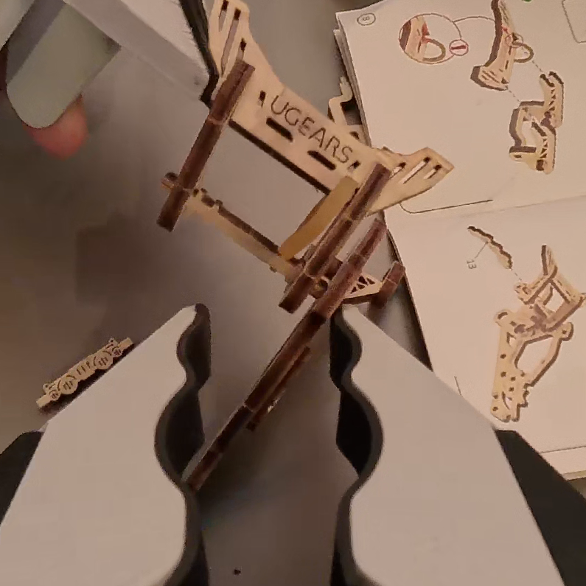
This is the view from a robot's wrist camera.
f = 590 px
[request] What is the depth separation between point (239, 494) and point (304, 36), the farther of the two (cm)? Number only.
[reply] 8.1
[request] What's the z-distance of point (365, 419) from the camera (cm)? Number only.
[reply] 9.8
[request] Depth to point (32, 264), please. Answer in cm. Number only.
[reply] 19.3
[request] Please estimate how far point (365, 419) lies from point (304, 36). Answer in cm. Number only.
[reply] 18.2
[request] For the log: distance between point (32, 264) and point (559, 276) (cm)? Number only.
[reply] 16.5
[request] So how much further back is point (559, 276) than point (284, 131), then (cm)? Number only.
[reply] 6.2
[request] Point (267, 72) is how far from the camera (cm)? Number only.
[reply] 12.2
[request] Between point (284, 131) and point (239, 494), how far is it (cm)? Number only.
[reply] 9.6
